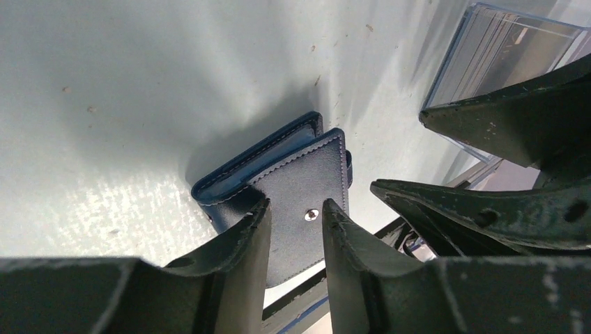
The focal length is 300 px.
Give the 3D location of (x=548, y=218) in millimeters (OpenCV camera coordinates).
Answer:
(82, 16, 96)

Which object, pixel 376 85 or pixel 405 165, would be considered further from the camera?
pixel 405 165

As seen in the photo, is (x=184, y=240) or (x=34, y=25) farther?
(x=184, y=240)

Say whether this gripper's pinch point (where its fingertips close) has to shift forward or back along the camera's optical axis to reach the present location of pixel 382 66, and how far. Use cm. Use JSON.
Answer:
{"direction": "forward", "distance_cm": 2.4}

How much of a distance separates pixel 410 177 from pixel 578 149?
0.587 feet

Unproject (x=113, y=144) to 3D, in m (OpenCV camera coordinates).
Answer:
(-0.062, -0.008, 0.100)

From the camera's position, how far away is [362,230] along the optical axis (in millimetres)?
100

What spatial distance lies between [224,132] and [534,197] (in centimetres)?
11.9

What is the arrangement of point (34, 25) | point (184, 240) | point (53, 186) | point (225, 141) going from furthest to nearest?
point (184, 240), point (225, 141), point (53, 186), point (34, 25)

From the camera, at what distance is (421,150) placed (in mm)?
300

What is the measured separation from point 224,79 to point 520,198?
119 mm

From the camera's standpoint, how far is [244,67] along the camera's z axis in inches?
4.54

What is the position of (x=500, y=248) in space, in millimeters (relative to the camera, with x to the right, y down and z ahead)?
(95, 38, 139)

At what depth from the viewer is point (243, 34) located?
10.7cm

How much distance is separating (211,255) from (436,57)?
0.20 meters

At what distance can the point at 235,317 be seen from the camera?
0.07m

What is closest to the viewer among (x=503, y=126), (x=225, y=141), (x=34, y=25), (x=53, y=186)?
(x=34, y=25)

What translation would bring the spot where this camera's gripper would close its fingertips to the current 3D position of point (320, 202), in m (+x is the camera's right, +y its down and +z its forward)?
(0.015, 0.001, 0.025)

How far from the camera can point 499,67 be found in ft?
0.68

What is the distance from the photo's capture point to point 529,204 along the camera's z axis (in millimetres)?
106

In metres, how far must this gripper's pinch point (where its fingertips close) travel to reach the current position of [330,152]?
0.03

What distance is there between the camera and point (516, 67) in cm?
20.7

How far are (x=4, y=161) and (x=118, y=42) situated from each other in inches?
1.81

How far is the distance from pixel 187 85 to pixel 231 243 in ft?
0.19

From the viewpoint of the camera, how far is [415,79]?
207mm

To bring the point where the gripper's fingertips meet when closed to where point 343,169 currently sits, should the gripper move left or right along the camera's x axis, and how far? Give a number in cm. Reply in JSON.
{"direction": "right", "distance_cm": 2.7}

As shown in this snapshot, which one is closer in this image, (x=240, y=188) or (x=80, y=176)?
(x=80, y=176)
